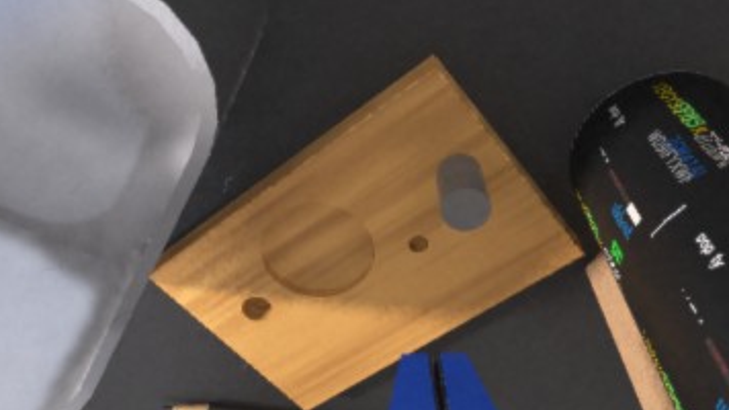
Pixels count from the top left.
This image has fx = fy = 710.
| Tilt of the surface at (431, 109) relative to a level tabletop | 0° |
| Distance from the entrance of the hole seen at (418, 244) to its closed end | 4 mm |
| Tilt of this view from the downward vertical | 32° |
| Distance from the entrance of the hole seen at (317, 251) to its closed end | 4 mm |
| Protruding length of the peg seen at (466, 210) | 20 mm |
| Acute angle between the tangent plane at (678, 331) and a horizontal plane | 90° |
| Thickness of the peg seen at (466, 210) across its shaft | 14 mm |
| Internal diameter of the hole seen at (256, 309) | 11 mm |
